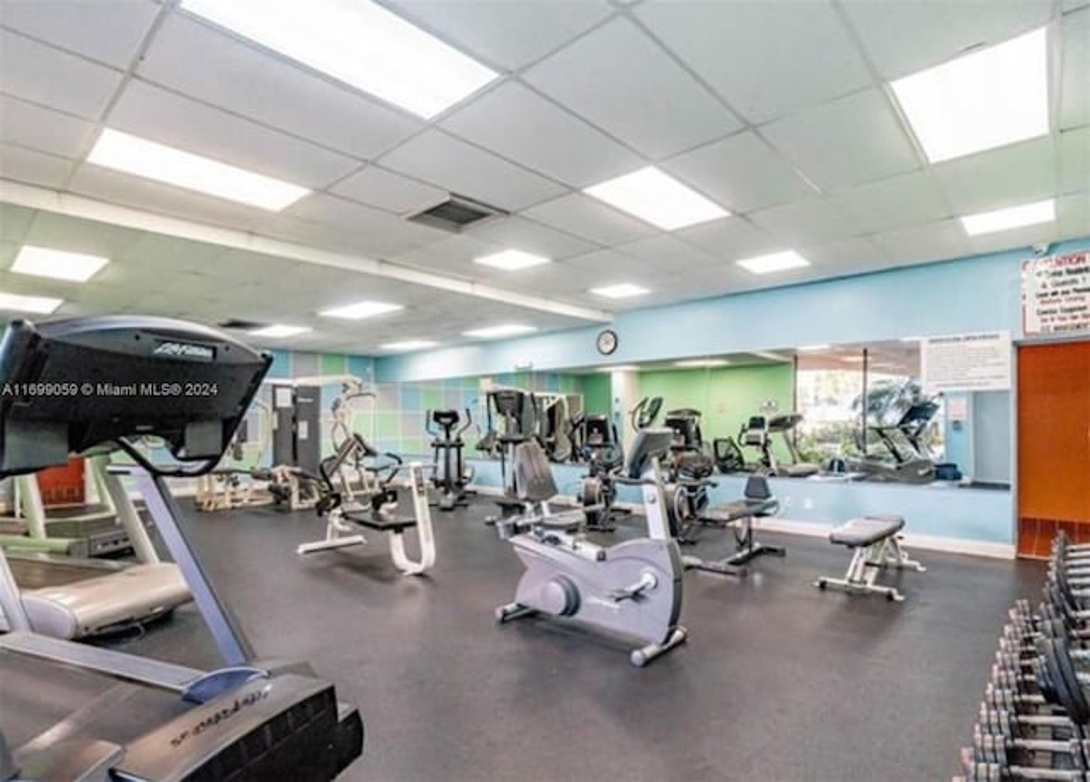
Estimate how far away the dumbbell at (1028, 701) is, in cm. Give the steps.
Opposite edges: (984, 694), (1063, 711)
Physical size ~ 26.5 cm
Apparent size = sqrt((1063 - 984)**2 + (711 - 694)**2) = 81 px
Focal length ~ 590 px
Distance from the camera = focal length * physical size / apparent size = 590 * 26.5 / 81 = 193.0 cm
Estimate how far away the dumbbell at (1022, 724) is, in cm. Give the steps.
Opposite edges: (977, 721), (1080, 731)
Physical size ~ 31.1 cm
Apparent size = sqrt((1080 - 977)**2 + (731 - 721)**2) = 103 px
Distance from the camera = focal length * physical size / apparent size = 590 * 31.1 / 103 = 178.1 cm
